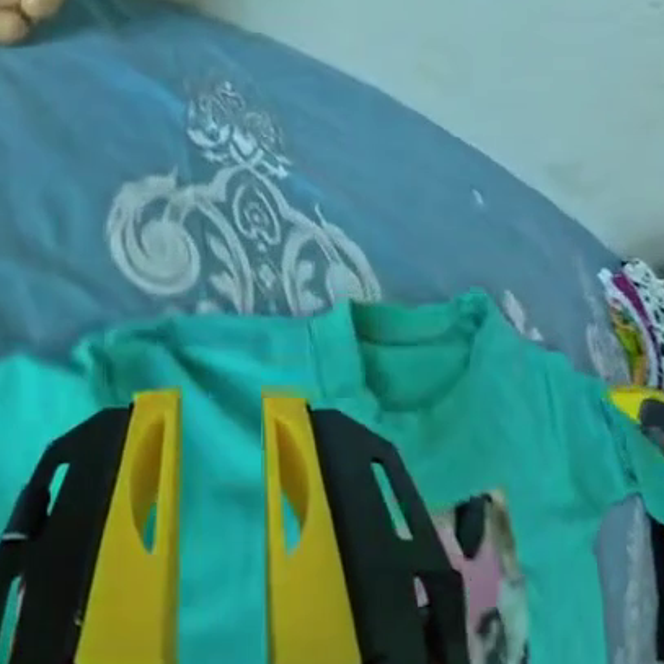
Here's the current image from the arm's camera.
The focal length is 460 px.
Input: Could you estimate how far pixel (5, 232) is from the camera?
Options: 14 centimetres | 30 centimetres
Output: 30 centimetres
Input: Find out if pixel (552, 256) is farther than 200 centimetres from the camera
Options: Yes | No
Output: No
Input: Compute the depth of pixel (48, 224) in camera coordinates.
Options: 70 centimetres | 15 centimetres | 32 centimetres
Output: 32 centimetres
Input: Depth check: is pixel (480, 393) in front of pixel (240, 230) from the camera's point of view?
Options: Yes | No
Output: No
Input: Can you tell me whether pixel (473, 261) or pixel (539, 552) is closer to the camera?
Options: pixel (473, 261) | pixel (539, 552)
Output: pixel (539, 552)
Input: Straight-line distance, pixel (539, 552) to pixel (48, 224)?
Options: 242 centimetres | 70 centimetres | 130 centimetres | 449 centimetres
Output: 70 centimetres
Input: How far apart, point to point, are pixel (240, 230) and pixel (480, 393)?
Options: 136 centimetres | 70 centimetres | 36 centimetres
Output: 36 centimetres
